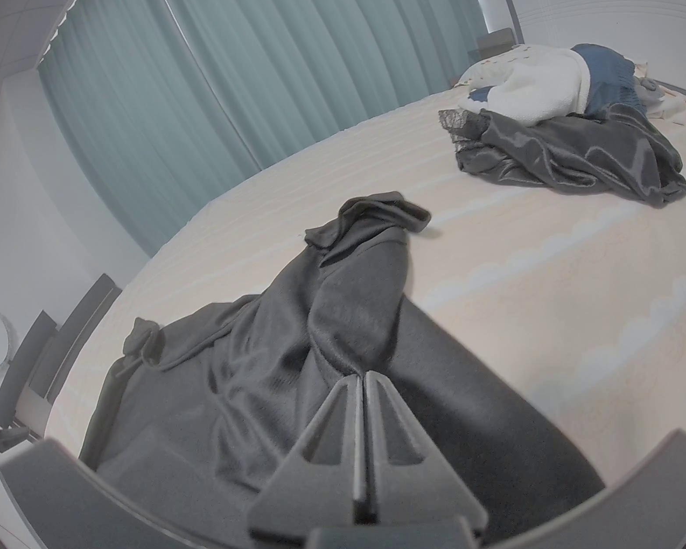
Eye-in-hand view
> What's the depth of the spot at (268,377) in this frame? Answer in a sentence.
The camera is 120 millimeters from the spot at (268,377).
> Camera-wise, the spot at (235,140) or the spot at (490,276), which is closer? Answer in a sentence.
The spot at (490,276) is closer to the camera.
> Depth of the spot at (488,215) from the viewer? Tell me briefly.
157 millimeters from the camera.
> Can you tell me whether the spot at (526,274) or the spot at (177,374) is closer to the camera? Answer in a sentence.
That's the spot at (526,274).
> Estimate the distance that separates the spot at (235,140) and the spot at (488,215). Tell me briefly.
About 1621 millimeters apart.
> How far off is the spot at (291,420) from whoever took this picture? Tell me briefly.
Around 105 millimeters.
